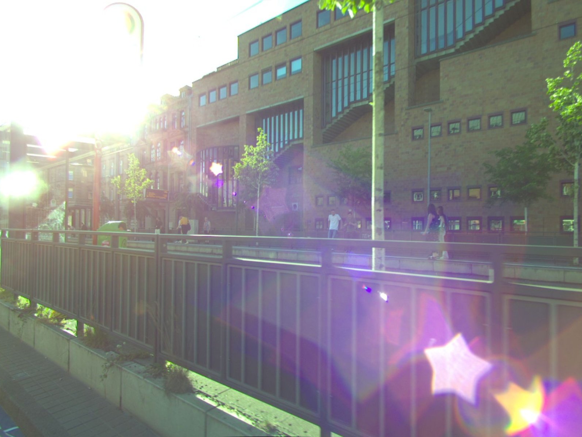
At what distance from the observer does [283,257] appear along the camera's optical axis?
14.3 meters

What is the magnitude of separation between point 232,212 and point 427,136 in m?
20.4

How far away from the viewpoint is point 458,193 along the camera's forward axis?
93.2ft

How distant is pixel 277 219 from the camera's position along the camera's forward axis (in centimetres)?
3578

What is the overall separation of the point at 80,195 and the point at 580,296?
78536 millimetres

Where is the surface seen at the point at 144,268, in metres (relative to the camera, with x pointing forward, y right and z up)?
(11.73, -4.86, -1.60)

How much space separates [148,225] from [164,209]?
435 cm

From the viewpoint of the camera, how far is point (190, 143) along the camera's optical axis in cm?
4321

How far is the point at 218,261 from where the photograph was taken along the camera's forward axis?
13.8 metres

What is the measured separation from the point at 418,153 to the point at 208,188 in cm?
2186

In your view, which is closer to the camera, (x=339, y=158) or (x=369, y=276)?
(x=369, y=276)

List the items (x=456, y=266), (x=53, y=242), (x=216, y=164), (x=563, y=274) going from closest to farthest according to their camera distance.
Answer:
(x=53, y=242) < (x=563, y=274) < (x=456, y=266) < (x=216, y=164)

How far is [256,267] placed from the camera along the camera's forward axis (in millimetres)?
11420

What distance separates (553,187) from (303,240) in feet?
50.7

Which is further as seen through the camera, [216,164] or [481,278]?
[216,164]

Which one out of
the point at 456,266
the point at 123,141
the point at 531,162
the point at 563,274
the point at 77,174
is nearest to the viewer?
the point at 123,141

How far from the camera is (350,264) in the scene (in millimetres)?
12547

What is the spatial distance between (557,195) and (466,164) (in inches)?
203

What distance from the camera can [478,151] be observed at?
2418 cm

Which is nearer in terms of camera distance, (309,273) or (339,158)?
(309,273)

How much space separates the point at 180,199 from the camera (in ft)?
124

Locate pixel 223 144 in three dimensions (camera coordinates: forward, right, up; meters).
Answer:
(41.24, -7.75, 8.23)

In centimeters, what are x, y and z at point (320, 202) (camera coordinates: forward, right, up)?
(3347, 267, 145)
